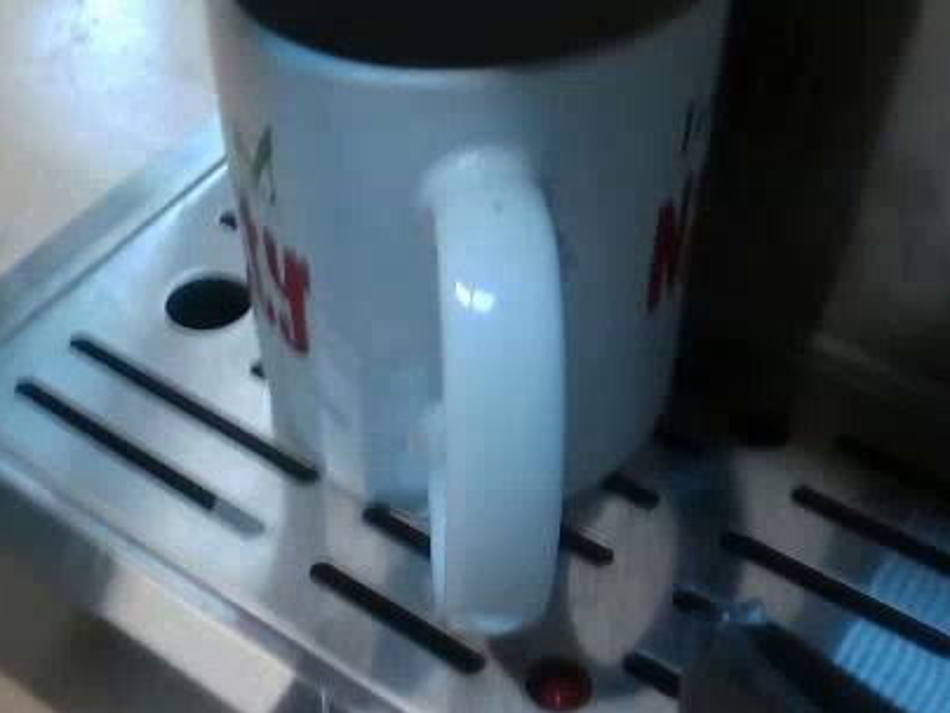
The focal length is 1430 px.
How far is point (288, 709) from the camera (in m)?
0.244
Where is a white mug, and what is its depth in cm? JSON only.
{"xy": [466, 205], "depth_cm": 19.3}
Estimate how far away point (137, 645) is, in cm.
26.2
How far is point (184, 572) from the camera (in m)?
0.260
